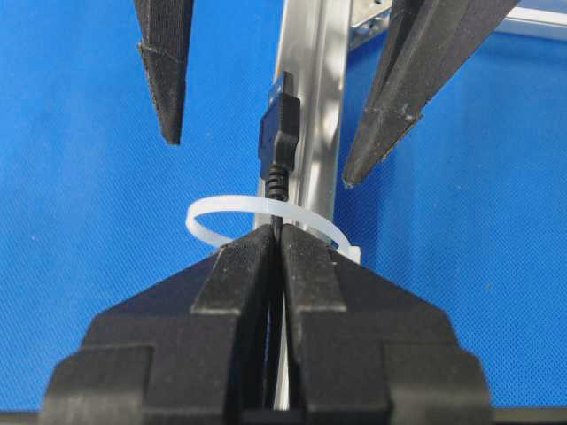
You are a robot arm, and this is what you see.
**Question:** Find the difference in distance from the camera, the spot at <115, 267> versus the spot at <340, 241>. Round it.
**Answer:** 5 cm

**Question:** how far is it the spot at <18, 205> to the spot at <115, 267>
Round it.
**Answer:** 5 cm

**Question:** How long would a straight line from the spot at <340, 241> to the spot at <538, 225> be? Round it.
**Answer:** 12 cm

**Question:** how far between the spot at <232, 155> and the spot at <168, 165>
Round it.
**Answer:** 3 cm

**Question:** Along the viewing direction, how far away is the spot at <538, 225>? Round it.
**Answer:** 25 cm

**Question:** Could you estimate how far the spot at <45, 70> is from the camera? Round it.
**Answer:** 27 cm

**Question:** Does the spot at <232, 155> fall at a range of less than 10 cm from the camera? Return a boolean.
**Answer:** false

